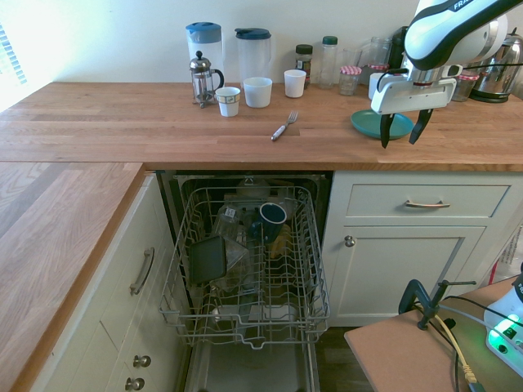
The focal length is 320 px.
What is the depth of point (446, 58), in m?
0.550
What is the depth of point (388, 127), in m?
0.771
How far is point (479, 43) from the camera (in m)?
0.554
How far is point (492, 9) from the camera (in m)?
0.459
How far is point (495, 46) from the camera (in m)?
0.574
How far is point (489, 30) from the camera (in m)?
0.551
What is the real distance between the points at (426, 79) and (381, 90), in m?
0.093
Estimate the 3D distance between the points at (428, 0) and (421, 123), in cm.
27.3
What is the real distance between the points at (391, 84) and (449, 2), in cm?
19.9
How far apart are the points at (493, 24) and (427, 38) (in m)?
0.121
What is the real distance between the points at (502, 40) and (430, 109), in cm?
21.6
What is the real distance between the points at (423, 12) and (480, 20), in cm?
10.1
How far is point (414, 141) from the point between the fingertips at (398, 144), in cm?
4.2
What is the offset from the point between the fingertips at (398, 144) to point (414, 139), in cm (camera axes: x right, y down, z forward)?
4.1, -1.2, -0.2
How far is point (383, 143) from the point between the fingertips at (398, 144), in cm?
5.0
